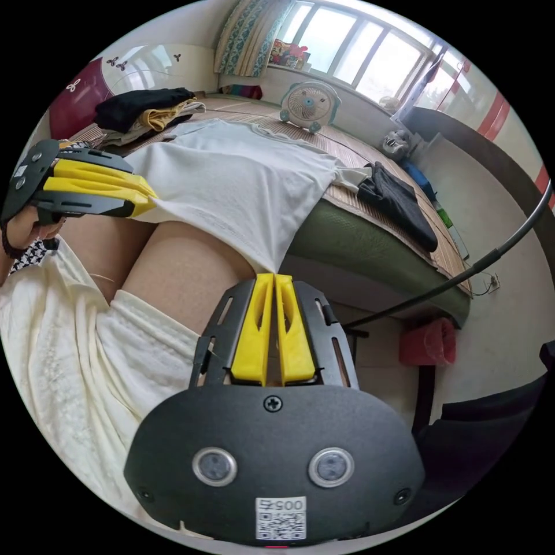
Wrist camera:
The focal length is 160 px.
[request] What's the distance from my viewpoint to the spot at pixel (x=278, y=191)?
[reply] 10.6 in
[request] How much distance lies between the spot at pixel (x=273, y=170) and the spot at pixel (x=256, y=378), point to point?
[reply] 12.4 in
[request] Is it the case that the spot at pixel (x=416, y=269) is closer to the camera than the spot at pixel (x=185, y=371)? Return a boolean.
[reply] false
